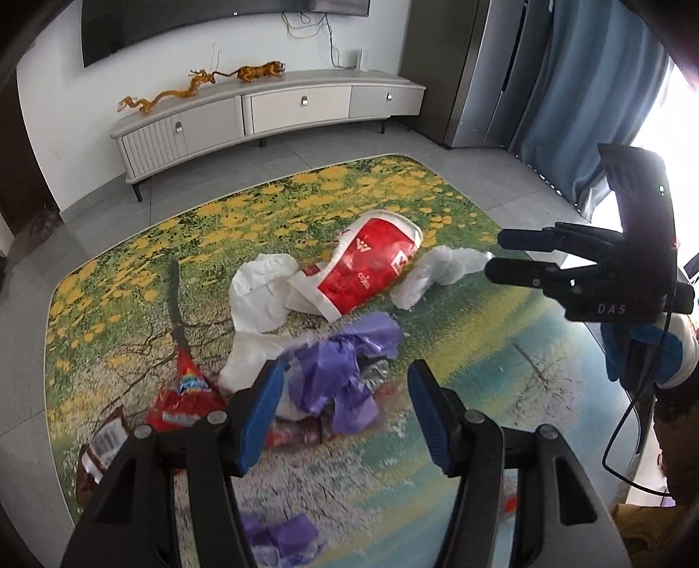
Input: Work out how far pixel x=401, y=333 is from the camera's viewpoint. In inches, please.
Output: 7.0in
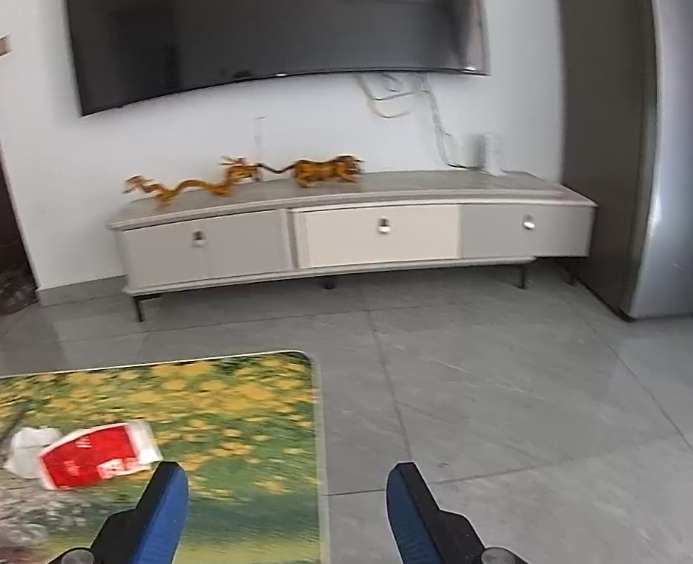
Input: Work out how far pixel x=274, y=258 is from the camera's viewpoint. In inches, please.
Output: 62.1in
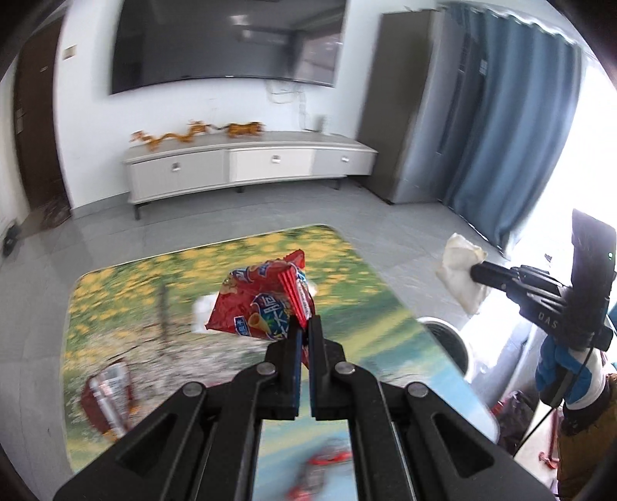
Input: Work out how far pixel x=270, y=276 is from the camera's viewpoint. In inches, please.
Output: 5.0in
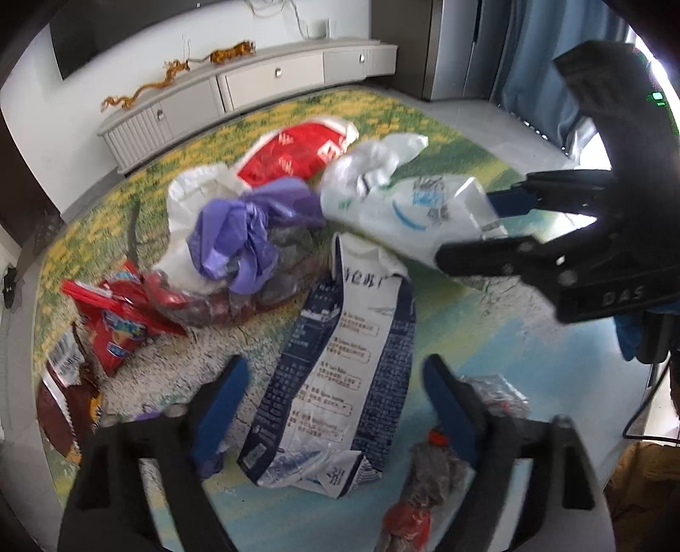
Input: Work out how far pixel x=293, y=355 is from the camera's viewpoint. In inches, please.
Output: 5.3in
